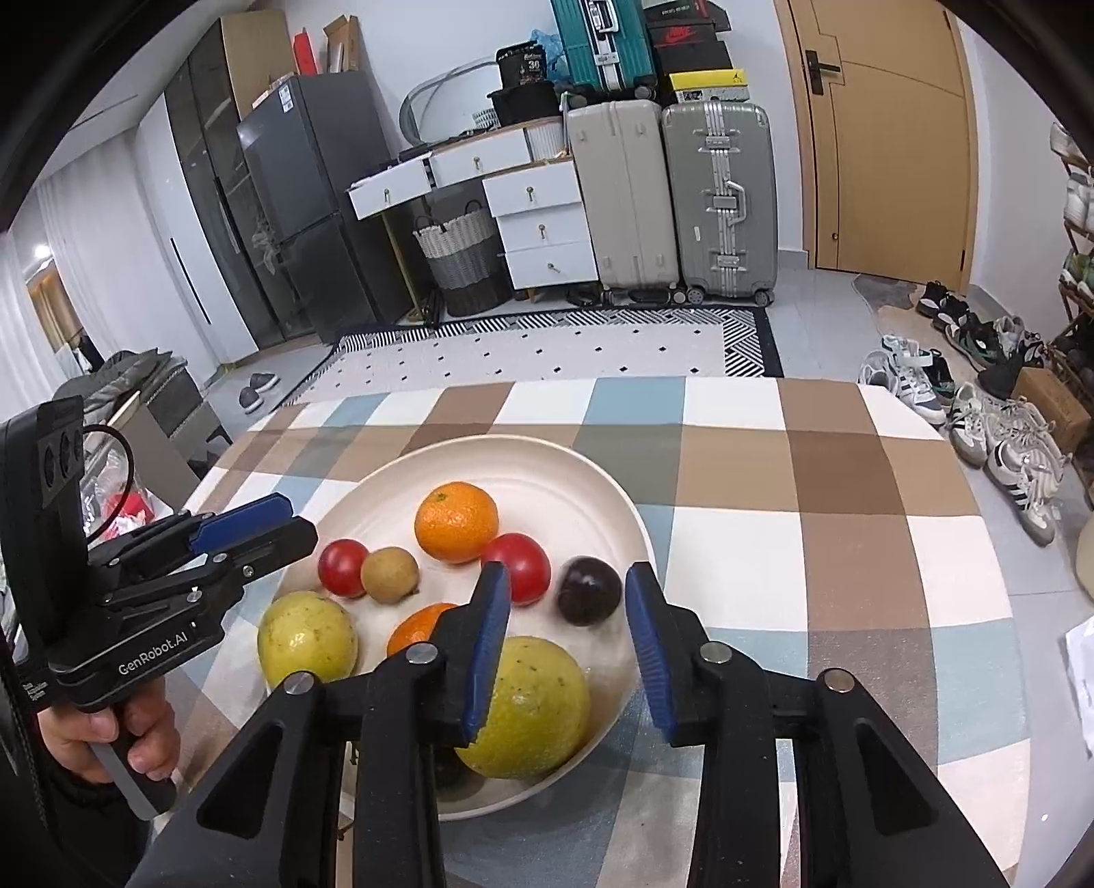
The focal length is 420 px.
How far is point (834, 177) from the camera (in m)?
1.16
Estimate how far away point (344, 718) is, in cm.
6.3
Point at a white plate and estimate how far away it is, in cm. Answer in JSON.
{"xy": [548, 455], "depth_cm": 21.9}
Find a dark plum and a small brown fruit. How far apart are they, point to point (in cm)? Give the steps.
Dark plum: pixel (589, 589), depth ~ 15.4 cm
Small brown fruit: pixel (390, 574), depth ~ 18.6 cm
Difference across the image ~ 9.4 cm
Depth difference = 18.6 - 15.4 = 3.2 cm
Distance = sqrt(difference across the image**2 + depth difference**2) = sqrt(9.4**2 + 3.2**2) = 9.9 cm
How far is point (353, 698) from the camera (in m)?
0.07
